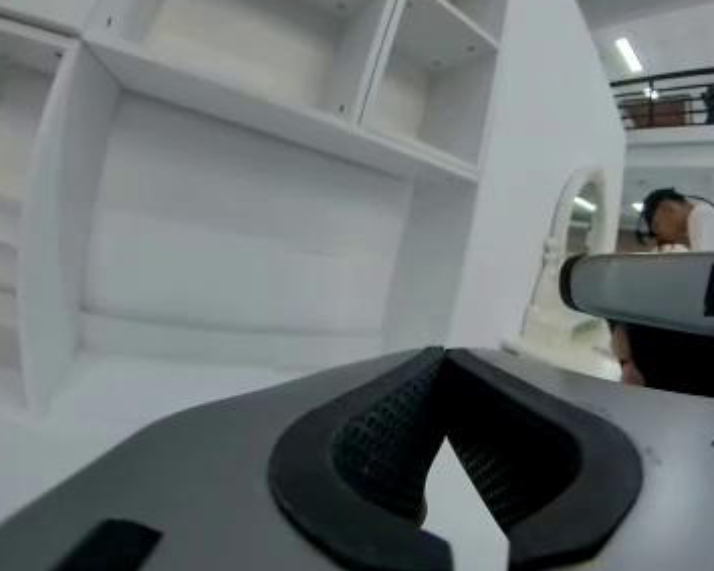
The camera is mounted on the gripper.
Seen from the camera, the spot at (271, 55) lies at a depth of 519 mm.
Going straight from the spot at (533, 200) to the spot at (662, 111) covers 3696 mm.
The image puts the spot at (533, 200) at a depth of 1000 mm.
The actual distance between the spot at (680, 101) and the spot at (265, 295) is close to 4694 mm.
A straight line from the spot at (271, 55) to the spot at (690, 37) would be 5786 mm long.
